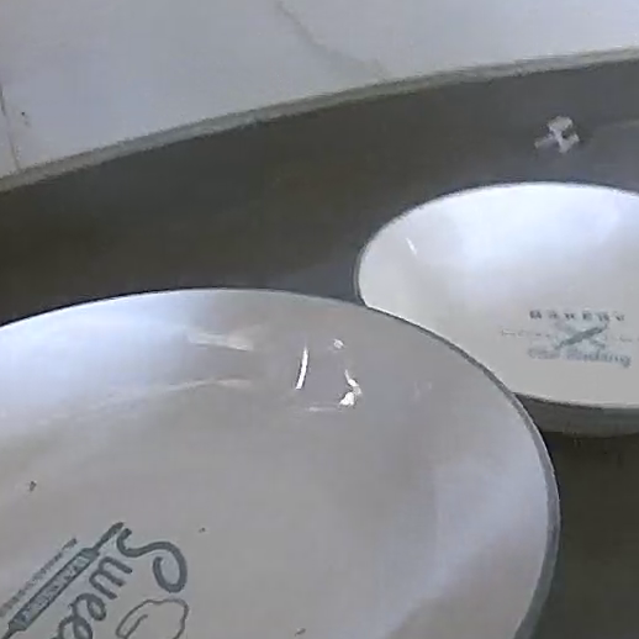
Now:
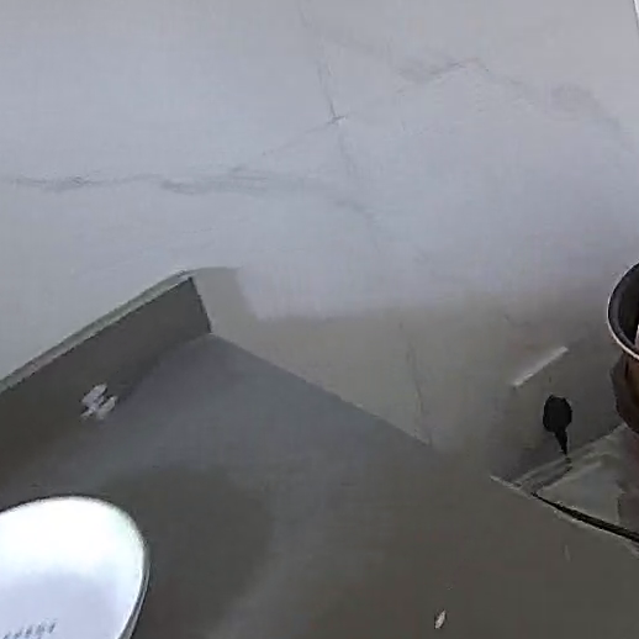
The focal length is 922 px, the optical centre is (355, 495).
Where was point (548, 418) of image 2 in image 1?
out of view
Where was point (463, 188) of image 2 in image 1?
out of view
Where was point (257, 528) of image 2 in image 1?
out of view
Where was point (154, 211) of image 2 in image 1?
out of view
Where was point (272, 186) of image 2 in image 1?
out of view
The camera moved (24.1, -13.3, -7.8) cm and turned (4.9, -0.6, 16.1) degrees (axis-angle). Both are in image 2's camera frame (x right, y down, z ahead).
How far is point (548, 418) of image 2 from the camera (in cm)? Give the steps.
Match in image 1: out of view, so can't triangulate
Depth ≈ 92.2 cm
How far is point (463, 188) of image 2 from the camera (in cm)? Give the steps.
Match in image 1: out of view, so can't triangulate
Depth ≈ 76.2 cm
